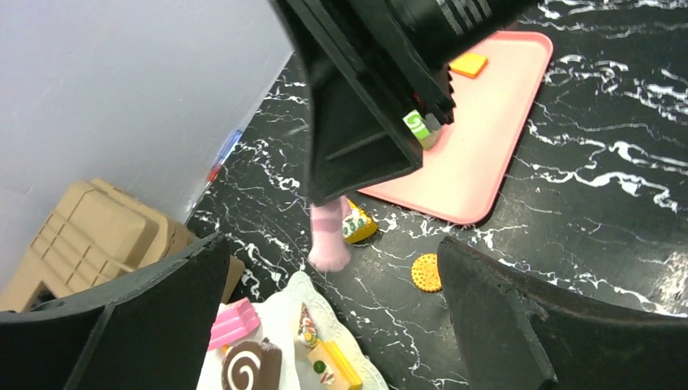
For horizontal centring in the image, the pink-red tray near (x=450, y=190) has to move to the left.
For the round yellow toy biscuit near (x=423, y=268) to line up with the gripper, a person would need to move it in this view to the left.
Vertical direction in the photo, the round yellow toy biscuit near (x=423, y=268) to the pink-red tray near (x=450, y=190): up.
